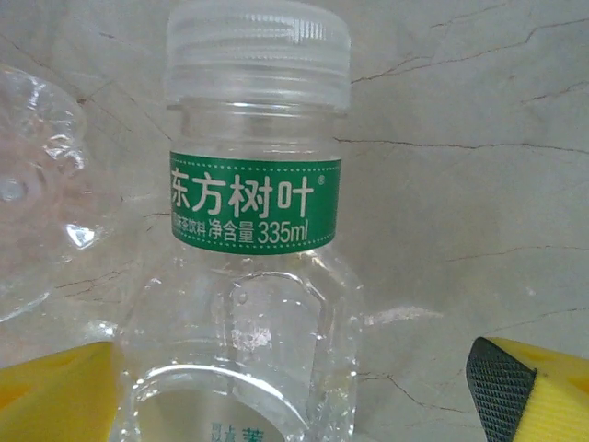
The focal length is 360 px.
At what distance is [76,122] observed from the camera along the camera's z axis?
12.5 centimetres

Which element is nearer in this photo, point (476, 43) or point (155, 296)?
point (476, 43)

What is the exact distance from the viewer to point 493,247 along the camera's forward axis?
4.31 inches

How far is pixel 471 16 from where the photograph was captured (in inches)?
3.78

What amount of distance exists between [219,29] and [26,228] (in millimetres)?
121

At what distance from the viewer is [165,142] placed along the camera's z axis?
0.396 feet

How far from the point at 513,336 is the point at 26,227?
18.0cm

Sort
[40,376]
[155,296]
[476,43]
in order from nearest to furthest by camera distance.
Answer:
[40,376], [476,43], [155,296]

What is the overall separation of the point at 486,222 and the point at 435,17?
60 millimetres

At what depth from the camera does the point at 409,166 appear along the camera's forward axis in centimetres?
10.8

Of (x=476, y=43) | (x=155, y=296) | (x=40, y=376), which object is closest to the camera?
(x=40, y=376)

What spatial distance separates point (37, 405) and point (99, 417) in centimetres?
2.3

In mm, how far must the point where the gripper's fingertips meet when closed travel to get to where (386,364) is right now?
48

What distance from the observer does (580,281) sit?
10.7 cm

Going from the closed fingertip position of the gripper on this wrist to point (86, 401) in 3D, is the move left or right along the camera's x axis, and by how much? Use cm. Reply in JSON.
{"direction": "left", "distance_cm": 4.6}

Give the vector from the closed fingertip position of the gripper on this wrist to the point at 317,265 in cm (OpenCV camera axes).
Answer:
(0.7, -2.1, 2.1)

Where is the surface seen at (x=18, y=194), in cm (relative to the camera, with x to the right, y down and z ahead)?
(-10.4, -1.1, 13.7)

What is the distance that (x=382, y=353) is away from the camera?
0.12 m

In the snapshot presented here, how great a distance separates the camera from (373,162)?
0.361 feet

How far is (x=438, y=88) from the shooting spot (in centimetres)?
10.2

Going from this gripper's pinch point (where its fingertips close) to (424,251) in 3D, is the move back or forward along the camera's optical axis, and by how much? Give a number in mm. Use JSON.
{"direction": "forward", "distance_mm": 21}

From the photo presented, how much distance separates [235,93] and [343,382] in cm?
10.6

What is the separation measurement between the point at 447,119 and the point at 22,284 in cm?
17.1

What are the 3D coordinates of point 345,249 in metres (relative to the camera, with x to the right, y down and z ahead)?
(0.018, 0.009, 0.118)

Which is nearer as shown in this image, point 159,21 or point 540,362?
point 540,362

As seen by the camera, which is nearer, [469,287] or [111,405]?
[111,405]

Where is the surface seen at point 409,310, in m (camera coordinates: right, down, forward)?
(0.039, 0.029, 0.119)
